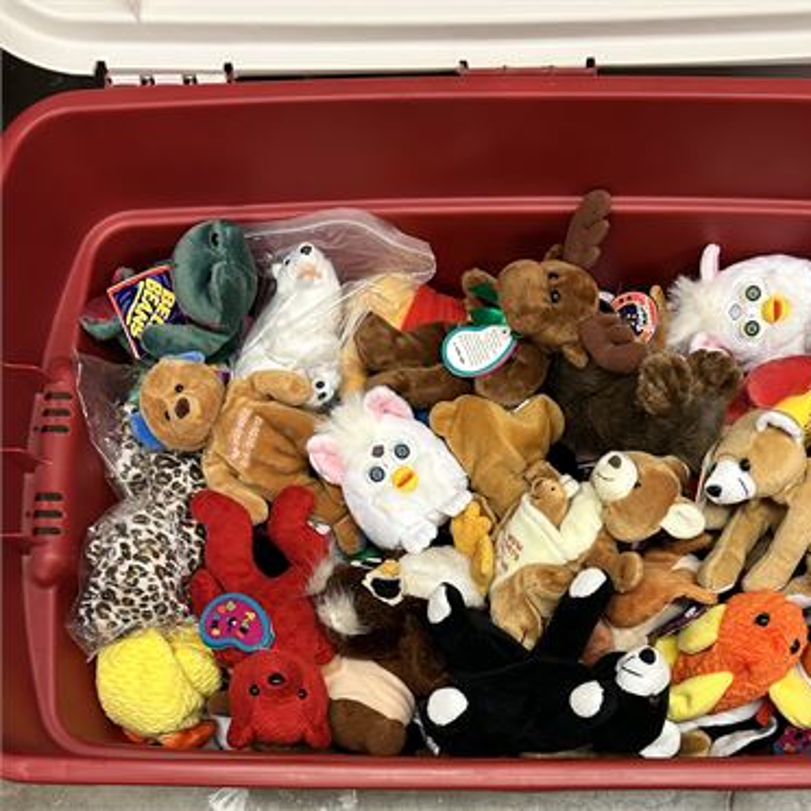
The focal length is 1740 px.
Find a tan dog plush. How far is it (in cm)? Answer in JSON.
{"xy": [805, 515], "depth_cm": 151.2}
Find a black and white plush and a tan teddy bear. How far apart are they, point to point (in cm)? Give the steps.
Black and white plush: pixel (543, 685), depth ≈ 142.9 cm
Tan teddy bear: pixel (243, 434), depth ≈ 154.4 cm
Offset across the image ≈ 33.3 cm
Depth offset = 154.4 - 142.9 = 11.5 cm
Straight-line distance = sqrt(offset across the image^2 + depth offset^2) = sqrt(33.3^2 + 11.5^2) = 35.2 cm
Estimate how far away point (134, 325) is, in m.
1.611
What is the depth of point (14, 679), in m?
1.475
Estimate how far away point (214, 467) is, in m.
1.552
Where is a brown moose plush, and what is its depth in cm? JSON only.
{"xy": [524, 310], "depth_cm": 153.5}
